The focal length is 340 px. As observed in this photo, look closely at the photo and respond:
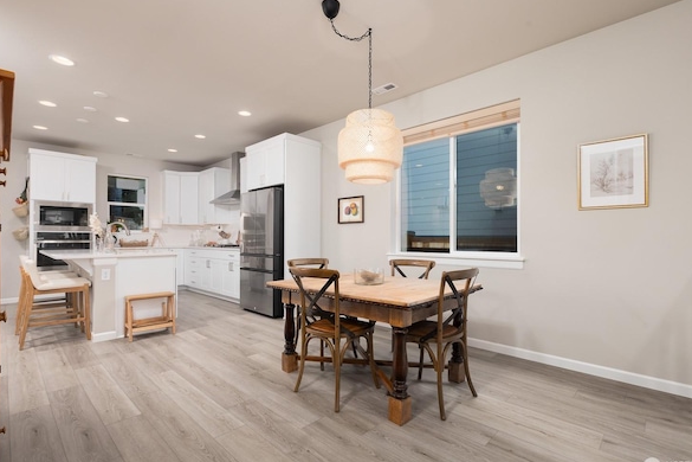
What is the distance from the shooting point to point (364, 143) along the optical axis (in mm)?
2425

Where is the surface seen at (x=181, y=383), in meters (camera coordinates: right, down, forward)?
(-1.24, 1.16, 2.63)

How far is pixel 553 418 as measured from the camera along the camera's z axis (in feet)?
6.70

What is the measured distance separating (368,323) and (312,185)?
2903 mm

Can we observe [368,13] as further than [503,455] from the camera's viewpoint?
Yes

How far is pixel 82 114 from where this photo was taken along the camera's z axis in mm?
4625

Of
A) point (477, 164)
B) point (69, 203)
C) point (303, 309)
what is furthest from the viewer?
point (69, 203)

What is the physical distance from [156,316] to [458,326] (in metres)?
3.46

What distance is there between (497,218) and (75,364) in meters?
4.11

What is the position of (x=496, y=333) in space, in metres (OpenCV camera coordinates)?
(1.45, 0.99, 3.24)

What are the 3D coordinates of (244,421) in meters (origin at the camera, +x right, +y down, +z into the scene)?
(-0.61, 1.15, 2.08)

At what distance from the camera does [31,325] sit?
348 centimetres

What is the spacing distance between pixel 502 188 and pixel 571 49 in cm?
128

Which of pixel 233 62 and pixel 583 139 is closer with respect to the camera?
pixel 583 139

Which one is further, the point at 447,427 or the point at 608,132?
the point at 608,132

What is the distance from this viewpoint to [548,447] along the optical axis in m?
1.77

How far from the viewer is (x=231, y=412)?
218cm

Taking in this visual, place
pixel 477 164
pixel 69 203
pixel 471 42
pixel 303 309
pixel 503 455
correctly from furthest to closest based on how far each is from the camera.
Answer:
1. pixel 69 203
2. pixel 477 164
3. pixel 471 42
4. pixel 303 309
5. pixel 503 455

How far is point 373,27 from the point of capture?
269 cm

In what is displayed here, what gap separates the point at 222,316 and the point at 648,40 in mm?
5236

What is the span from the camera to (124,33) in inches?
111

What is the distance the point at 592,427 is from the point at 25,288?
5374 mm

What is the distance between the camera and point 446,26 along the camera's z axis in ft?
8.76
